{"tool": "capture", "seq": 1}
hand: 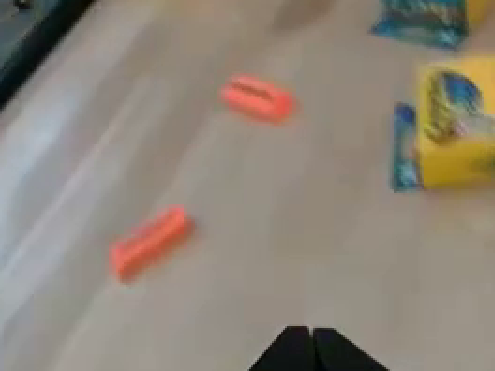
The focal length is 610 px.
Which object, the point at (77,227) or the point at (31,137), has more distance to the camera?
the point at (31,137)
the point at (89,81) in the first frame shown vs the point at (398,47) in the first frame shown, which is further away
the point at (89,81) in the first frame shown
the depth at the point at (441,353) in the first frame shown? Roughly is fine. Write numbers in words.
eleven inches
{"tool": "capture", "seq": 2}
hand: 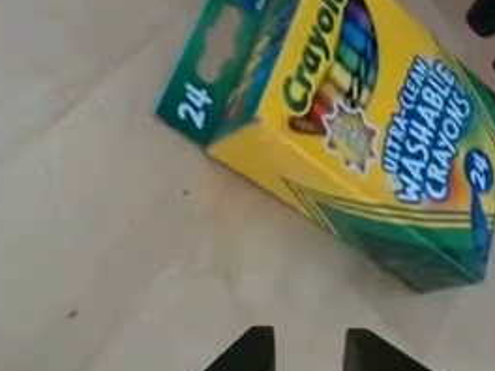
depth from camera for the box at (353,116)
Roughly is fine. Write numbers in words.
seven inches
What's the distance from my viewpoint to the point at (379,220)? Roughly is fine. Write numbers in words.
seven inches
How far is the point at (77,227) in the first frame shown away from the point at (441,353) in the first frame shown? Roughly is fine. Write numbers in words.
ten inches
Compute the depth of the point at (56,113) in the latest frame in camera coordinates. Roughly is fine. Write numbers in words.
six inches
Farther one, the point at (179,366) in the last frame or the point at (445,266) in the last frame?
the point at (445,266) in the last frame
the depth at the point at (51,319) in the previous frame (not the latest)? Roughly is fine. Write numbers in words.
fifteen inches
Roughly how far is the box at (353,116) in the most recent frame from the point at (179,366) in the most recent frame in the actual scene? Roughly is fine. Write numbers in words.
three inches
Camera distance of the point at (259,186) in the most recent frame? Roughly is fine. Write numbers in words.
seven inches
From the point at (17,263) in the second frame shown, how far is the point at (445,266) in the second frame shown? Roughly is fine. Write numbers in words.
five inches
